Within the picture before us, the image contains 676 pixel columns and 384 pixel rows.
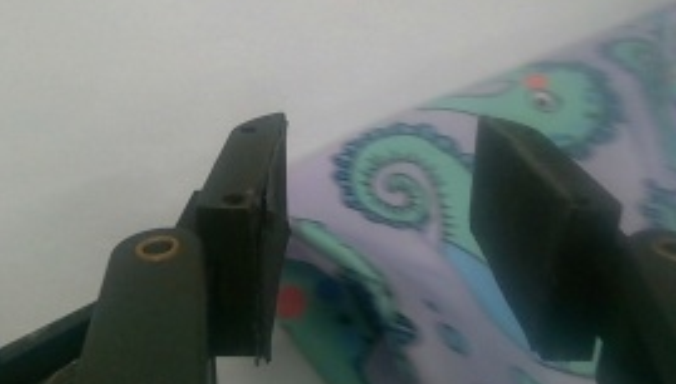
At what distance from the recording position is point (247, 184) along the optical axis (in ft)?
0.266

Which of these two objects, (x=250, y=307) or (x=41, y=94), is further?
(x=41, y=94)

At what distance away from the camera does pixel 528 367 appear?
0.456ft

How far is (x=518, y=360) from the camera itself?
14.0 cm

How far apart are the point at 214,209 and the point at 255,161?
15mm

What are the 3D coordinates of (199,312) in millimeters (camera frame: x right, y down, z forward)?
(-15, 13, 62)

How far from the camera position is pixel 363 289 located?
0.443 feet

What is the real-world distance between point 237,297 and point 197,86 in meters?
0.112

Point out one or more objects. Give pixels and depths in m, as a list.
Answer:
- shorts (599, 141): 0.192 m

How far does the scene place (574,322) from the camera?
7.7 cm

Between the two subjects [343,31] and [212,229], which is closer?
[212,229]

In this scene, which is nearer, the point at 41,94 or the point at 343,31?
the point at 41,94

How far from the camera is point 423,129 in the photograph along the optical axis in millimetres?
176

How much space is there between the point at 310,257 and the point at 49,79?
3.88 inches

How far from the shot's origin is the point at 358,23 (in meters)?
0.211

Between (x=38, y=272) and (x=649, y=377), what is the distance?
0.126 meters

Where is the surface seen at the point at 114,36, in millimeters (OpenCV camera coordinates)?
(-75, -52, 178)

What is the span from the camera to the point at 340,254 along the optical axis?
139mm
